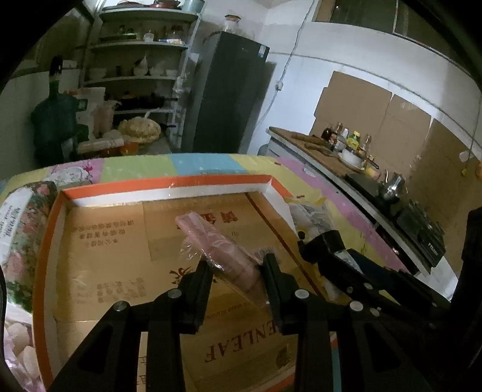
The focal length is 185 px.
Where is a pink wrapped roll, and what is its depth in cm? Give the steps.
Position in the image: (220, 250)
Edges: (213, 268), (234, 242)
Apparent size = √((234 − 213)² + (268 − 242)²) = 33 px
Actual size ≈ 2.0 cm
Depth = focal length × actual size / apparent size = 185 × 2.0 / 33 = 11.2 cm
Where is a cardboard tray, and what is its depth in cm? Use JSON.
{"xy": [99, 241], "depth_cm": 14.4}
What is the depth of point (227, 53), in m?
1.211
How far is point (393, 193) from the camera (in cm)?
60.1
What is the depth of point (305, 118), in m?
1.428
